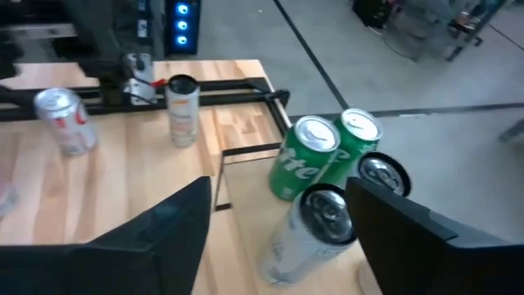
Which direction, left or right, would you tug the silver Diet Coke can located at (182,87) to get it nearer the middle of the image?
right
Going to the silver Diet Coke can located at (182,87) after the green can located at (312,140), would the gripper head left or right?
left
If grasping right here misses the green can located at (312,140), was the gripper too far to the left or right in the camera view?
left
